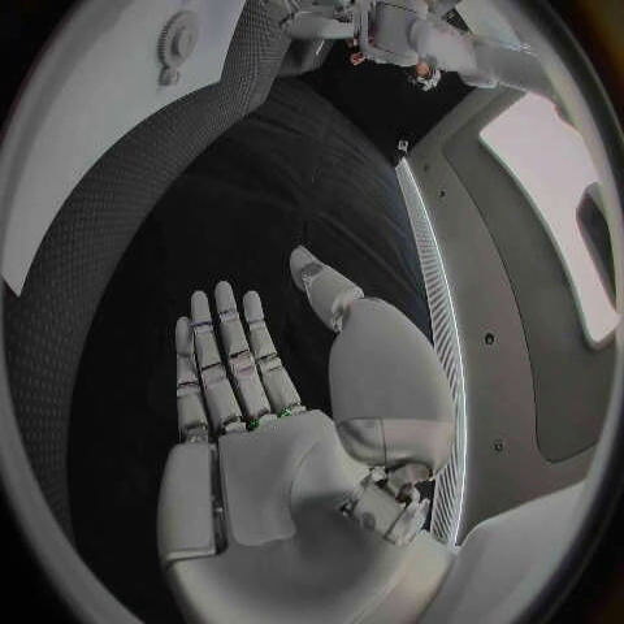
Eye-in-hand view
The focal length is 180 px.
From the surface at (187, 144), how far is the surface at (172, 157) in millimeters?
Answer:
49
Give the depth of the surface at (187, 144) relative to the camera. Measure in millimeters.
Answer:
230
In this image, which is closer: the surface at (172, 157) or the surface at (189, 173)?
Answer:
surface at (172, 157)
